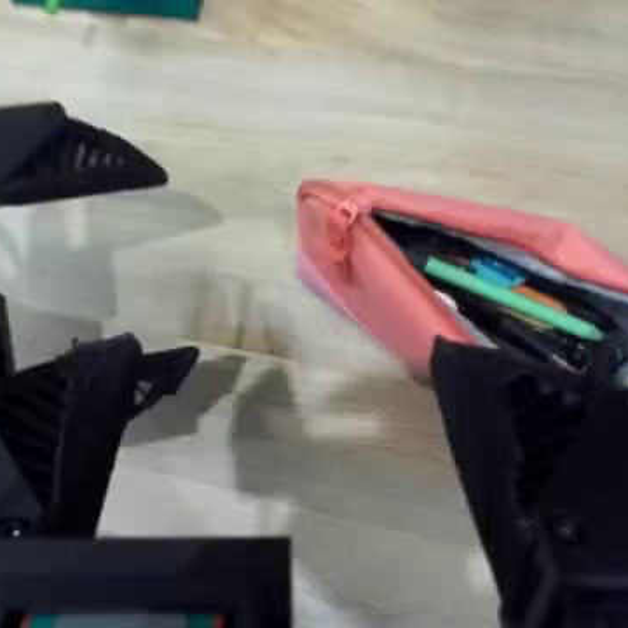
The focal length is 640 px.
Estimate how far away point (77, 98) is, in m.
0.495
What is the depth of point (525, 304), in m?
0.375
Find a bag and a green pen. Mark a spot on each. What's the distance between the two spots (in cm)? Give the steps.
Bag: at (473, 273), depth ≈ 38.1 cm
Green pen: at (438, 269), depth ≈ 37.7 cm
Offset in the image plane ≈ 2.2 cm
Depth offset = 38.1 - 37.7 = 0.4 cm
Total distance = √(offset in the image plane² + depth offset²) = √(2.2² + 0.4²) = 2.2 cm
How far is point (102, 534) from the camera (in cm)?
42.7
